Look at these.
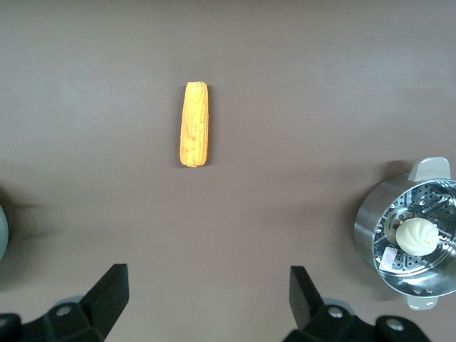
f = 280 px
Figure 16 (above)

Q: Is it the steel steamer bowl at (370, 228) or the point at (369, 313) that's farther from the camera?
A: the point at (369, 313)
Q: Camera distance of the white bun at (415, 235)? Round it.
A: 0.52 m
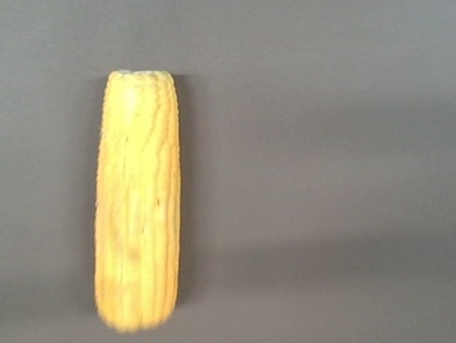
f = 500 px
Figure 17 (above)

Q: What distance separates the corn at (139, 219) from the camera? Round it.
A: 0.28 m
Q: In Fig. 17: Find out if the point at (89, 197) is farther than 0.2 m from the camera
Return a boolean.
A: true
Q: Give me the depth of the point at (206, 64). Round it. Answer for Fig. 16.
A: 0.52 m
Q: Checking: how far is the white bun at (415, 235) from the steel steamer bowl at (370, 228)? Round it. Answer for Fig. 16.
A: 0.09 m
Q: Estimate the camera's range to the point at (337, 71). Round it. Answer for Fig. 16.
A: 0.53 m
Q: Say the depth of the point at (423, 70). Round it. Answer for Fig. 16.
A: 0.53 m
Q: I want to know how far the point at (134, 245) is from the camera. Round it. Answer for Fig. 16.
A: 0.58 m
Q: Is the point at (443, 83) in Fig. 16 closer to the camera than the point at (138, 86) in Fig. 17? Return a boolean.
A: false
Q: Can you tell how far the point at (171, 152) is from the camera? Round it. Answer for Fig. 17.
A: 0.28 m
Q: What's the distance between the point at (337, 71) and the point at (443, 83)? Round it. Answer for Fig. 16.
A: 0.22 m
